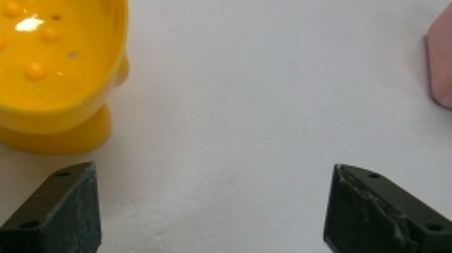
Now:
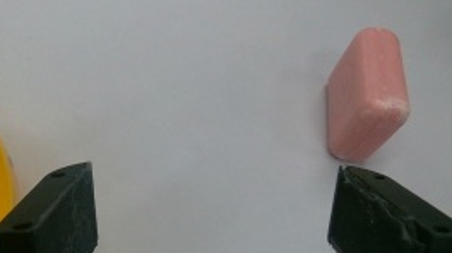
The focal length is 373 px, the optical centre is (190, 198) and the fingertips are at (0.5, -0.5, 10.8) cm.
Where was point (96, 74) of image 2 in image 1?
out of view
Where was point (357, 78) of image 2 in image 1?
out of view
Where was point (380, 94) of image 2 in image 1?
out of view
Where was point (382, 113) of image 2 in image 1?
out of view
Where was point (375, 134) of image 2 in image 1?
out of view
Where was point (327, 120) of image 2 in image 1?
[429, 67]
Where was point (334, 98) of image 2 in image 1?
[443, 39]
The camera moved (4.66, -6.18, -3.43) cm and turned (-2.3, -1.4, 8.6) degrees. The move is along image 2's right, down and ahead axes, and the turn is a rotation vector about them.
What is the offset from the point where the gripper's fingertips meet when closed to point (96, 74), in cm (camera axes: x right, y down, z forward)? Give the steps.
In image 1: out of view, so can't triangulate
Depth: about 26.3 cm
Right of the camera = (x - centre x) * depth / focal length = (96 - 190) * 26.3 / 373 = -6.6 cm
Down from the camera = (y - centre y) * depth / focal length = (74 - 198) * 26.3 / 373 = -8.7 cm
From the fingertips = (right, down, depth) - fingertips = (-6.6, -8.7, 26.3) - (0.5, -0.5, 10.8) = (-7.1, -8.2, 15.5) cm
Between the fingers? no
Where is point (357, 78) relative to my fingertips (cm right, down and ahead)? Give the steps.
In image 1: out of view, so can't triangulate
Depth: about 22.8 cm
Right of the camera = (x - centre x) * depth / focal length = (357 - 190) * 22.8 / 373 = 10.2 cm
Down from the camera = (y - centre y) * depth / focal length = (78 - 198) * 22.8 / 373 = -7.3 cm
From the fingertips = (right, down, depth) - fingertips = (10.2, -7.3, 22.8) - (0.5, -0.5, 10.8) = (9.7, -6.8, 12.0) cm
Between the fingers? no
